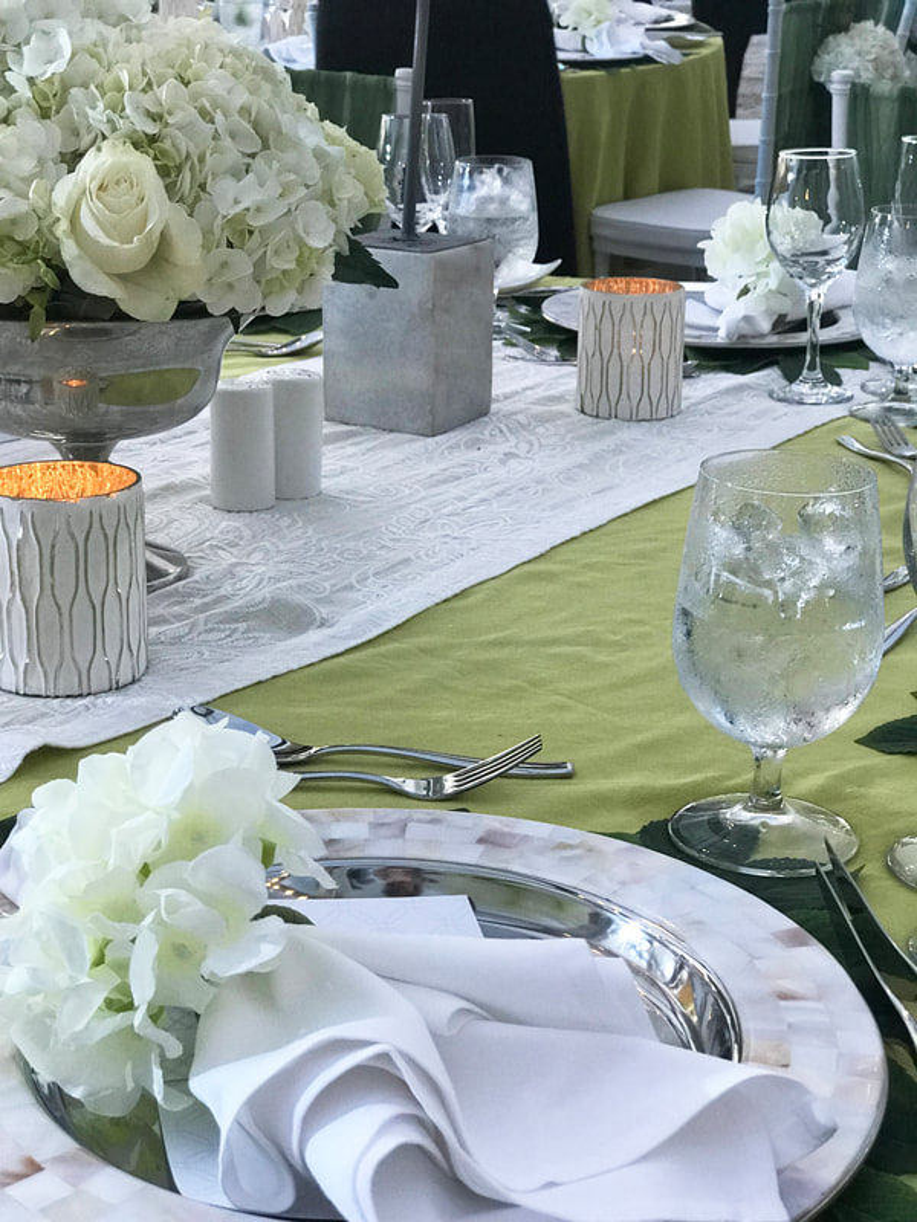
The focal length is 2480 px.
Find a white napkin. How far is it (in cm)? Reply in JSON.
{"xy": [755, 309], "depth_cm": 180.8}
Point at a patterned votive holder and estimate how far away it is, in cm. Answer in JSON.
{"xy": [630, 349], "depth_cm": 168.4}
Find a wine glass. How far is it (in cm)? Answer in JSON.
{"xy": [777, 640], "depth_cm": 111.2}
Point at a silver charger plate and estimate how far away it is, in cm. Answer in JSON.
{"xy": [703, 338], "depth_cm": 182.2}
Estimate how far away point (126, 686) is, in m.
1.277
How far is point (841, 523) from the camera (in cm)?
110.8
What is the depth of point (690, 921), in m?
1.046
